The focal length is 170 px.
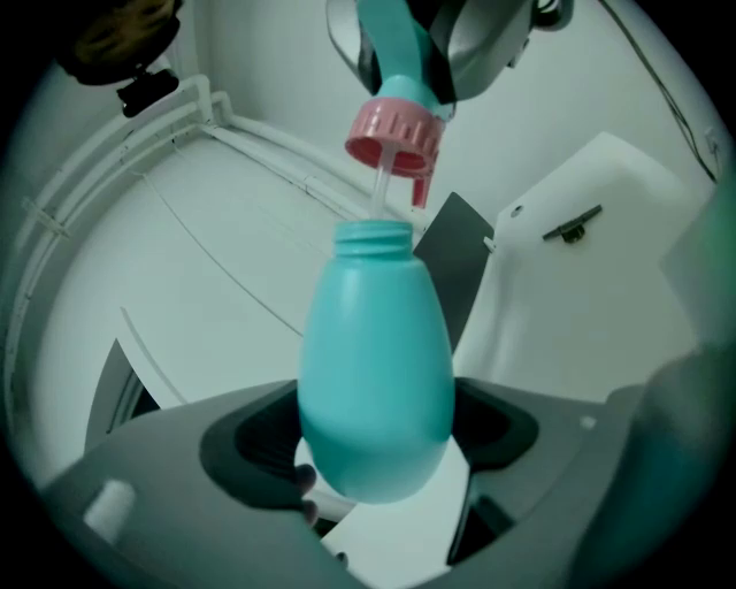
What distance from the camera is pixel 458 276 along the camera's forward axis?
469mm

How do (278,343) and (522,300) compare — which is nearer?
(522,300)

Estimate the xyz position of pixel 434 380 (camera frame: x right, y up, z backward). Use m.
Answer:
(0.027, -0.037, -0.068)

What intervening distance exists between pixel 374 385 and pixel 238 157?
1.307 m

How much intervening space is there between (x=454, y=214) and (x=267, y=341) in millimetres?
762

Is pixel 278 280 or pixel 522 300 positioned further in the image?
pixel 278 280

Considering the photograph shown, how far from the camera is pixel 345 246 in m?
0.068

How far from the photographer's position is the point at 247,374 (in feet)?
1.501

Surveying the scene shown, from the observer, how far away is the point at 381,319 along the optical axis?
2.47 inches

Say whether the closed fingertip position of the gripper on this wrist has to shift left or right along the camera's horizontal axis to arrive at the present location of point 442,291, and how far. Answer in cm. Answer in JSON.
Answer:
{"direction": "right", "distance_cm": 18.1}

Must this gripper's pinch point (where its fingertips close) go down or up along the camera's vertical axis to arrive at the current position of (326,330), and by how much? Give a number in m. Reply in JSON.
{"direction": "up", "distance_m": 0.038}

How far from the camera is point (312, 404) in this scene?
70 millimetres

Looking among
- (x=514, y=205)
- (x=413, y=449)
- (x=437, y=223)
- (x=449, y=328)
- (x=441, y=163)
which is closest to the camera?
(x=413, y=449)

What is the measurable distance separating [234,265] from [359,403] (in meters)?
0.720

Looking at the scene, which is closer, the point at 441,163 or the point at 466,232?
the point at 466,232

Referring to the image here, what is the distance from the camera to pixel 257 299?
0.542m

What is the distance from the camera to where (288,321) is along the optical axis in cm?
55.3

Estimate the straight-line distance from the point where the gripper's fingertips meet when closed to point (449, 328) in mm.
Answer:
367

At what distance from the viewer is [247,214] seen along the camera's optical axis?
62.5 centimetres

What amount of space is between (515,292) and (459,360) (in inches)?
8.64

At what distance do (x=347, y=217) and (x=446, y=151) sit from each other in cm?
56.6

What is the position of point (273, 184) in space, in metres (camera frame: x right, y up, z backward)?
(-0.483, 0.540, -0.710)

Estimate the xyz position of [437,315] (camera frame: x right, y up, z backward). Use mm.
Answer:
(30, -10, -75)

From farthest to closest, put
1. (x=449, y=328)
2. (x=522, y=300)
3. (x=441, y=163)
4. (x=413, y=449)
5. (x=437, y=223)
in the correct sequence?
(x=441, y=163)
(x=437, y=223)
(x=449, y=328)
(x=522, y=300)
(x=413, y=449)

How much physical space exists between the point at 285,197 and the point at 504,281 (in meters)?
0.925

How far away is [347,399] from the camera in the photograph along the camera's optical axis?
63 millimetres

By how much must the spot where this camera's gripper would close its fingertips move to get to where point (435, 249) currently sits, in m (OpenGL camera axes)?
(0.175, 0.179, -0.356)
